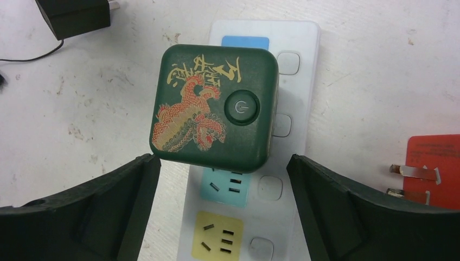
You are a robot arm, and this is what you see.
Input: Side offset from my fingertips to the red plug at (439, 153)? Roughly is fine.
Output: 120 millimetres right, more or less.
